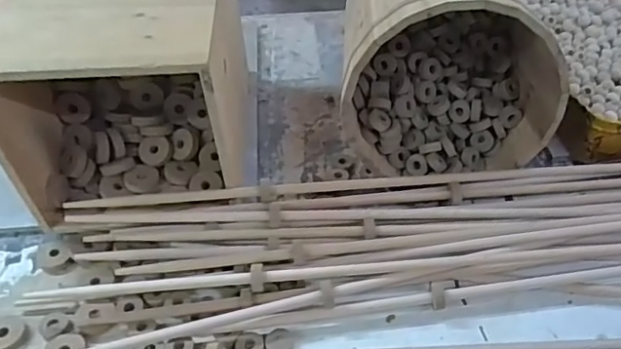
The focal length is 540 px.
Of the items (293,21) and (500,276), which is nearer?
(500,276)

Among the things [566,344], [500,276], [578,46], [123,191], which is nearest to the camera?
[566,344]

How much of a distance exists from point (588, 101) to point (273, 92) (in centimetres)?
41.7

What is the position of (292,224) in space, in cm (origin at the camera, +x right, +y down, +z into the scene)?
(-1.6, 5.0, 54.6)

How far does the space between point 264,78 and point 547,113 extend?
400 mm

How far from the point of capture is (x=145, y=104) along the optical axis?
63.3 centimetres

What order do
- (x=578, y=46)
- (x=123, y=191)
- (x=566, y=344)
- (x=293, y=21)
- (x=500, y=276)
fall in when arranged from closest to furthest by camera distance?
(x=566, y=344), (x=500, y=276), (x=123, y=191), (x=578, y=46), (x=293, y=21)

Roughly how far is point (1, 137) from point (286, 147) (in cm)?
29.7

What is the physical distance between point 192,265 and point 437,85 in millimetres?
329

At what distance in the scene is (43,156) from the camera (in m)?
0.589

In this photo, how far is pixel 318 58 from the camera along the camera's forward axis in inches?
32.19

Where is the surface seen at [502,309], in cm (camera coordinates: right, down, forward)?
(18.6, 13.0, 50.5)

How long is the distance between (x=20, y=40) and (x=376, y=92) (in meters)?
0.333

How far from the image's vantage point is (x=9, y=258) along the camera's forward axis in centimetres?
58.9

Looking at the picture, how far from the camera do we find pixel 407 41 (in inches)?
24.09

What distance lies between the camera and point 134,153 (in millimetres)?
622

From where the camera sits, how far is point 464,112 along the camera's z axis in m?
0.601

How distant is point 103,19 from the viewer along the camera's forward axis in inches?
20.23

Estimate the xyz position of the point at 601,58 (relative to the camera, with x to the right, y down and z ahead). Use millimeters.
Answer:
(407, -162, 723)

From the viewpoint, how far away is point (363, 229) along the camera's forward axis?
0.539 m

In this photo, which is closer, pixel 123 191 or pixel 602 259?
pixel 602 259

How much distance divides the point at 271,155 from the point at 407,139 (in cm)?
17.1

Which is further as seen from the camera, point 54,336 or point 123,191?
point 123,191
